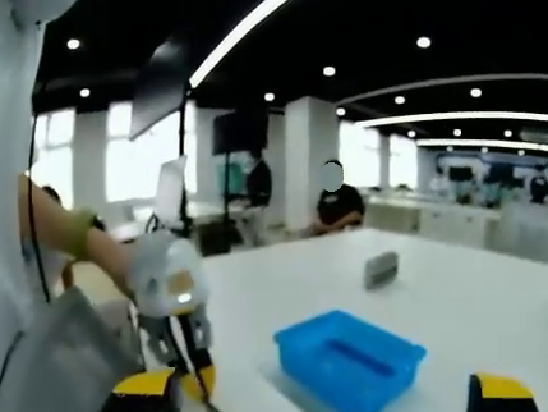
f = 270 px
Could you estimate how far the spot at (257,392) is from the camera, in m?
approximately 0.28 metres

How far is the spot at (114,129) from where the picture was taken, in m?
approximately 3.55 metres

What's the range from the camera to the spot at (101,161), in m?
approximately 3.50 metres

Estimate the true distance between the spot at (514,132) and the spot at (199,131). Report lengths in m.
approximately 5.61 metres

